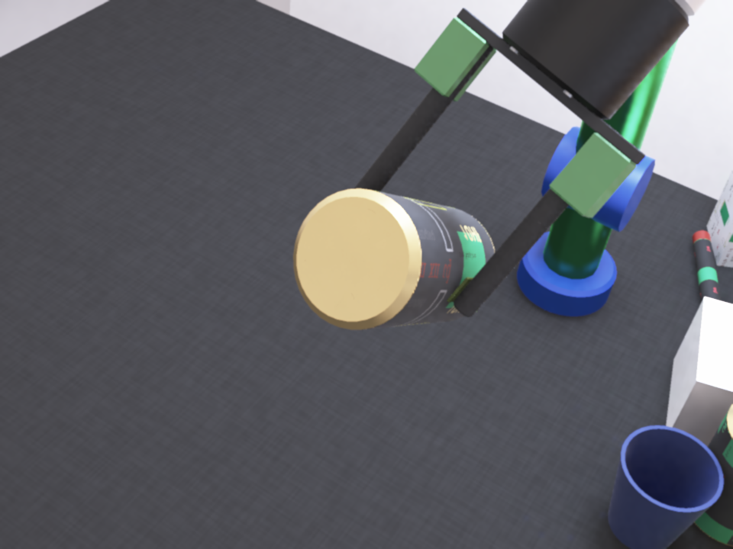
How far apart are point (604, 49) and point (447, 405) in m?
0.469

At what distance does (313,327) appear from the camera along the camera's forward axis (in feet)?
2.955

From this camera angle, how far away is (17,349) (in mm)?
849

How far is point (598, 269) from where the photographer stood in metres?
0.944

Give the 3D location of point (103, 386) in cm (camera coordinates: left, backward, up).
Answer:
(22.4, -82.9, -9.6)

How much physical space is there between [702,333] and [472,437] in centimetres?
21.4

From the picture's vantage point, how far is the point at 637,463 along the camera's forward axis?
0.774 metres

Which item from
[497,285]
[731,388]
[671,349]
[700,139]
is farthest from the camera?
[700,139]

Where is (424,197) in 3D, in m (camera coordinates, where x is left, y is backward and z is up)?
(-0.063, -1.051, 0.083)

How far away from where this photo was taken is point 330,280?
45.5 centimetres

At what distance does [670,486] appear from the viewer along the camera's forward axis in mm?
780

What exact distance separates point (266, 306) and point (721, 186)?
2.682 ft

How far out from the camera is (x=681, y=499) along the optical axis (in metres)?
0.772

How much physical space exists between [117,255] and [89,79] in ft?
1.007

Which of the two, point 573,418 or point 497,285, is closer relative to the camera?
point 497,285

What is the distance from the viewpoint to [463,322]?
0.924 metres

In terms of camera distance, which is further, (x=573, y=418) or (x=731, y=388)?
(x=573, y=418)
